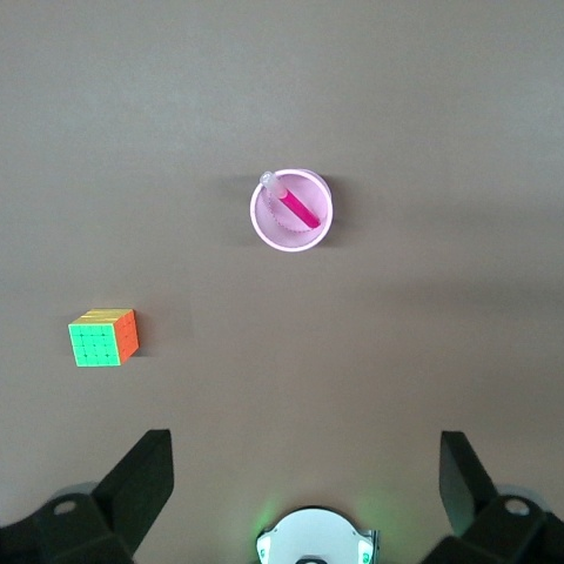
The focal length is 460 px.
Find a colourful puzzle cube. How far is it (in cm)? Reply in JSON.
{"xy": [102, 335], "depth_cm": 57.9}
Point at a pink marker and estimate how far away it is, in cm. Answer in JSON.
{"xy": [269, 179], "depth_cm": 48.2}
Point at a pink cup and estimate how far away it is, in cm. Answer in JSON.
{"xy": [277, 226], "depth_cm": 57.6}
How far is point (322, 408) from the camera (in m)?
0.671
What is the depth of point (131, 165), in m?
0.576
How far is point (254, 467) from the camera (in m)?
0.703
